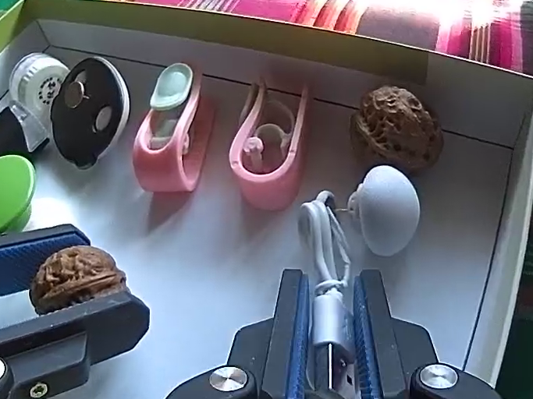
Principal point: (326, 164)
(1) Assuming the axes x right, y down, z forward, what is the location of the small white dome in inches relative to the camera?
Solution: [0.7, 0.5, 5.2]
